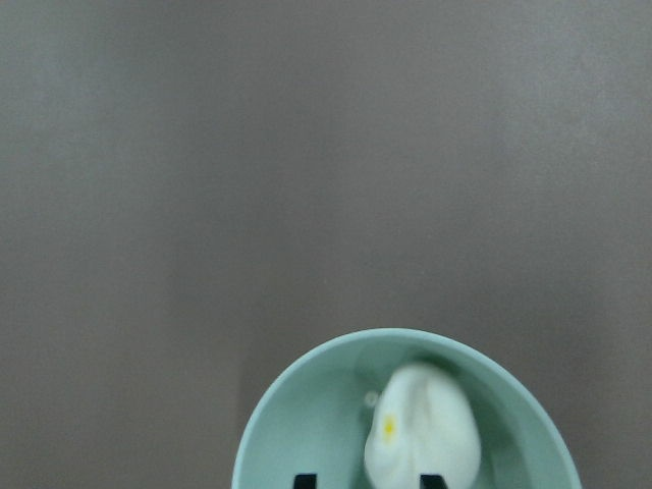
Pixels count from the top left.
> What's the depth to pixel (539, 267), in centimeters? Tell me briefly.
About 24.1 cm.
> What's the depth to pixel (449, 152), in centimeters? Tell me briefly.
About 26.6 cm.
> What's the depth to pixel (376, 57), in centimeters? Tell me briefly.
About 29.2 cm.
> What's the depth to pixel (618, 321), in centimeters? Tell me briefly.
About 22.7 cm.
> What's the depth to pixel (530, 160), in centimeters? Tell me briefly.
About 25.4 cm.
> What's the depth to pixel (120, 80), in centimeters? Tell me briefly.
About 33.6 cm.
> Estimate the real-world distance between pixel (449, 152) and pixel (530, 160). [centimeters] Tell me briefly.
Just about 4.3 cm.
